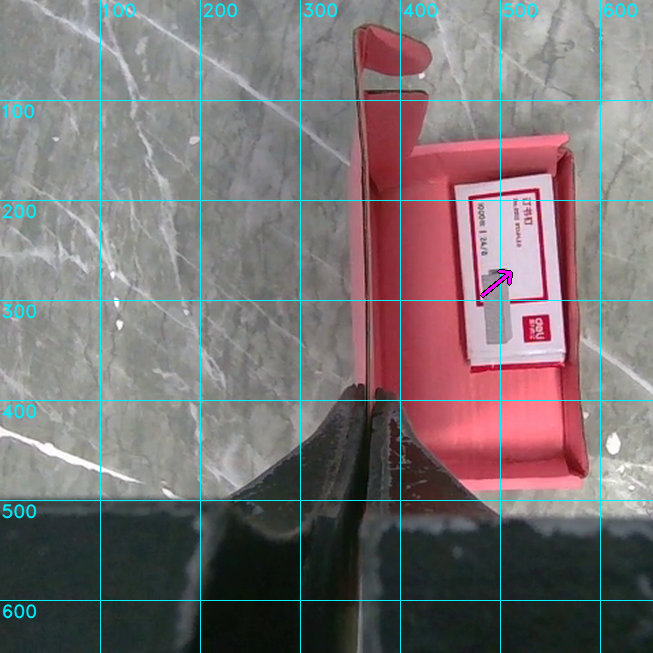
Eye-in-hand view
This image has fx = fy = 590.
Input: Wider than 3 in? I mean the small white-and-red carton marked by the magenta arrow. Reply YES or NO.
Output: NO
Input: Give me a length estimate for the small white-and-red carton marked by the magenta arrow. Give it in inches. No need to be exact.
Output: 3
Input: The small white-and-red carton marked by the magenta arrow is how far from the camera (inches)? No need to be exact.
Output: 9
